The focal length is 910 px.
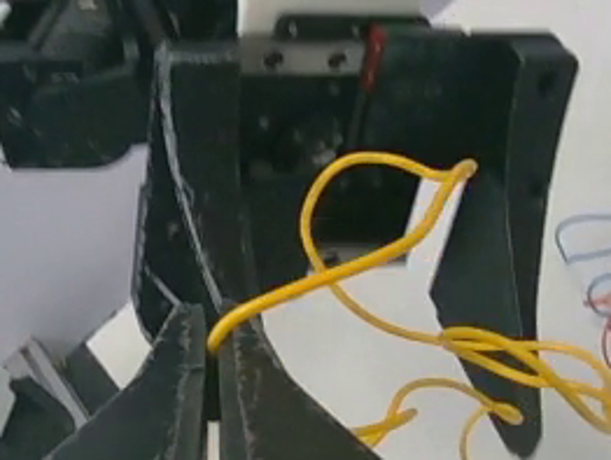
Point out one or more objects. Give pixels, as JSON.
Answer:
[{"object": "cable", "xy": [397, 222]}]

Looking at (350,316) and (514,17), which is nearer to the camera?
(350,316)

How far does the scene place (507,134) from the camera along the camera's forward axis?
10.96 inches

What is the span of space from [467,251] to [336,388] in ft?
1.219

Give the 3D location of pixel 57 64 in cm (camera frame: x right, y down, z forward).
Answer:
(-9.4, -6.3, 33.7)

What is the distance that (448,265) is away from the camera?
31.2 centimetres

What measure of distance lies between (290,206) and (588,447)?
1.000 feet

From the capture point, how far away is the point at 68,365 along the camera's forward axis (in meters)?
0.870

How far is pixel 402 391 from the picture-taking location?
60.3cm

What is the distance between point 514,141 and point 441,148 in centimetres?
2.6

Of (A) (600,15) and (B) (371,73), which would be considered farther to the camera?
(A) (600,15)

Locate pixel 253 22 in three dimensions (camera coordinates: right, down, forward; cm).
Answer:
(-1.6, -6.1, 26.7)

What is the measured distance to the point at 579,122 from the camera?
2.385 ft

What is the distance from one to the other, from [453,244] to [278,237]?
0.059 m

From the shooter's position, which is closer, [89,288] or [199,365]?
[199,365]

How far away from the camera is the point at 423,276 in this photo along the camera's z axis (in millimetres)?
690

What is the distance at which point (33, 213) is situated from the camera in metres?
0.886

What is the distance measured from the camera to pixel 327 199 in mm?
305
